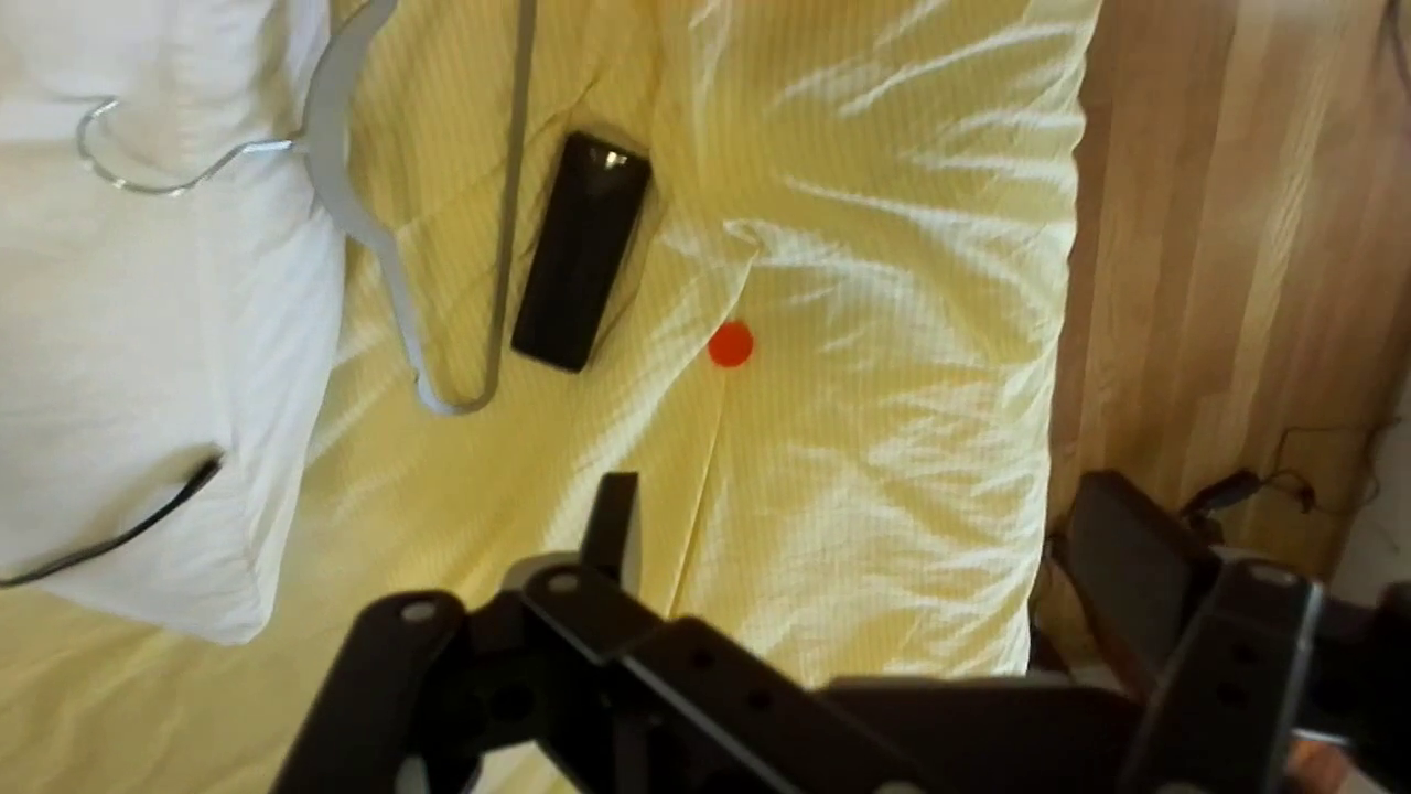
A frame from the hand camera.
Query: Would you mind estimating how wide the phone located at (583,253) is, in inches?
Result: Approximately 2.2 in.
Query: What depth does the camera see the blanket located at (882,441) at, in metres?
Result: Depth: 0.613 m.
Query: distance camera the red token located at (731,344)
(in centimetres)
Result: Roughly 57.1 cm.
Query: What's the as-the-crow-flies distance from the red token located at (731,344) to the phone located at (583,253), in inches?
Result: The distance is about 4.8 in.
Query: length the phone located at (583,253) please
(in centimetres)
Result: That's around 15.8 cm.
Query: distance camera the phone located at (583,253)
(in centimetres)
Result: 52.1 cm.
